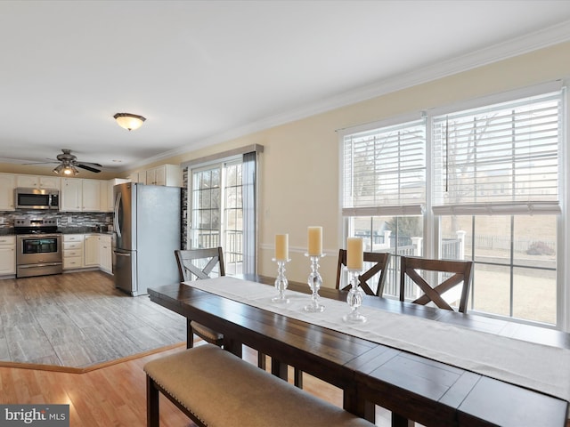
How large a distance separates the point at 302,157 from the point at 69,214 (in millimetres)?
6633

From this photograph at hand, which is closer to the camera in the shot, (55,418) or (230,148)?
(55,418)

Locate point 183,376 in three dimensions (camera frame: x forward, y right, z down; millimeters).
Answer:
(1501, -465, 752)

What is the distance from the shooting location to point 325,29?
82.9 inches

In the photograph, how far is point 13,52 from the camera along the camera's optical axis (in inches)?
93.5

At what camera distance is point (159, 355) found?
2.84m

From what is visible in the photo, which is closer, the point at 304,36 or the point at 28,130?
the point at 304,36

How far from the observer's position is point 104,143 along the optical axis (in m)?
5.36

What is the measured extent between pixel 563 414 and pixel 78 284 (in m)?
6.81

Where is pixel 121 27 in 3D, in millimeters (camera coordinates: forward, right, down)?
(2070, -1037, -1184)

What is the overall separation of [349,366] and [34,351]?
3.10 meters

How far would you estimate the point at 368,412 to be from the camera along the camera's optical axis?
1.36 m

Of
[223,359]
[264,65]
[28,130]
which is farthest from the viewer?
[28,130]

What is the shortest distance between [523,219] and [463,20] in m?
1.36

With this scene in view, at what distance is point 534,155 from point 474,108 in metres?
0.52

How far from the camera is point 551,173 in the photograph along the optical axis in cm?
210

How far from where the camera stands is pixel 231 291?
2.06 meters

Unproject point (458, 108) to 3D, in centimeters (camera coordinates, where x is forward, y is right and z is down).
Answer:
(247, 131, -80)

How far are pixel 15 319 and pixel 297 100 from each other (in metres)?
4.08

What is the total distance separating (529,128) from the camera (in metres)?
2.19

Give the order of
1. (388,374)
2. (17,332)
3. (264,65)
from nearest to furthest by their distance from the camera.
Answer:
(388,374)
(264,65)
(17,332)

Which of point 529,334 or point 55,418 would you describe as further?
point 55,418

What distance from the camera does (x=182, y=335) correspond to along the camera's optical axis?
10.8ft
